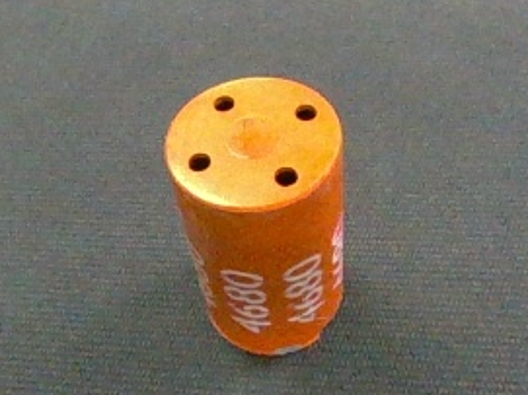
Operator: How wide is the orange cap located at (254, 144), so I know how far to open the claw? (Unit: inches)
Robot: About 1.7 inches across.
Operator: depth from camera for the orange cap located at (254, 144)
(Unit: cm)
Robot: The depth is 19.8 centimeters.
